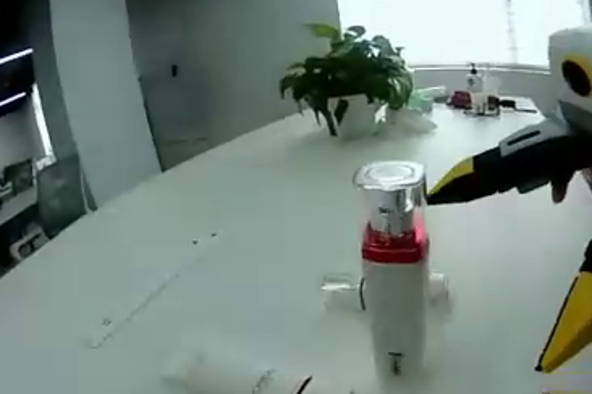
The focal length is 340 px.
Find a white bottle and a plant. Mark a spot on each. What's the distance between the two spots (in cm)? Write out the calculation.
White bottle: pixel (395, 241), depth ≈ 18.6 cm
Plant: pixel (359, 67), depth ≈ 83.5 cm
Gap across the image ≈ 48.1 cm
Depth gap = 83.5 - 18.6 = 64.9 cm
Total distance = √(gap across the image² + depth gap²) = √(48.1² + 64.9²) = 80.8 cm
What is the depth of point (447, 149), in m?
0.764
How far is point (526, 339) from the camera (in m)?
0.261
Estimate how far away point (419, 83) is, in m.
2.146
